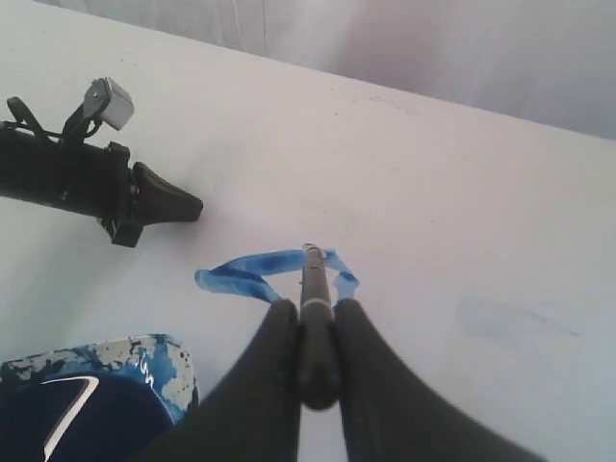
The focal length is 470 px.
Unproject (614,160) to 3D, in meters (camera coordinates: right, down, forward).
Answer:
(0.358, -0.059, 0.558)

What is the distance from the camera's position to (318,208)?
519 millimetres

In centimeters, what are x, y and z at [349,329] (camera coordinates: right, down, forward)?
(0.9, 2.5, 9.9)

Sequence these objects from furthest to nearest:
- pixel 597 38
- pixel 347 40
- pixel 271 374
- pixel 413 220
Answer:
pixel 347 40 > pixel 597 38 > pixel 413 220 > pixel 271 374

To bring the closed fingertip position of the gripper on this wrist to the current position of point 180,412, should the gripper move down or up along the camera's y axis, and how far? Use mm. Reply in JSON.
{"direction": "down", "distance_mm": 128}

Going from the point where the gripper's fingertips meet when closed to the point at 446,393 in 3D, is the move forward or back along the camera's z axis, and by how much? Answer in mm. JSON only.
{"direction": "forward", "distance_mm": 283}

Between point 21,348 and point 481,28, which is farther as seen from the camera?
point 481,28

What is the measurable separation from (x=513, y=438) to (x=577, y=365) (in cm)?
9.1

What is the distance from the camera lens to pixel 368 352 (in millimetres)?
89

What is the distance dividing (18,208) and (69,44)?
294 millimetres

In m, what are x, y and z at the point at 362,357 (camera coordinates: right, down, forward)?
(0.010, 0.027, 0.088)

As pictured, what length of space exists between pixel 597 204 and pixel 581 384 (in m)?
0.207

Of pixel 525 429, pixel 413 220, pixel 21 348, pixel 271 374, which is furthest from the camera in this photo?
pixel 413 220

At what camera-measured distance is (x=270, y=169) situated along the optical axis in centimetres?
55.1

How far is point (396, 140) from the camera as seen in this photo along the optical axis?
57.9 centimetres

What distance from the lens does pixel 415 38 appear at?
2.148ft

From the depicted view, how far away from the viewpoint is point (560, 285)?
0.462 m

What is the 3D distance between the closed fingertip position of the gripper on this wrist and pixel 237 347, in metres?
0.326

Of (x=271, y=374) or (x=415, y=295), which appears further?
(x=415, y=295)

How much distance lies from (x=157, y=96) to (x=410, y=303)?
1.371 feet

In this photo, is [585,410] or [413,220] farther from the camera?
[413,220]

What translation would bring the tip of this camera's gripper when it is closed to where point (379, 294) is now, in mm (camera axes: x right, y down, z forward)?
(68, 46, 337)

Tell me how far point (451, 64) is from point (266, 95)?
0.264 metres

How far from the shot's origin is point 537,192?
53.0 centimetres

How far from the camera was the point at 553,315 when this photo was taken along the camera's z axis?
0.444 metres

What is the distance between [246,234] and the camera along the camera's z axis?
49.9cm

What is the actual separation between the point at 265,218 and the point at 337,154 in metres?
0.124
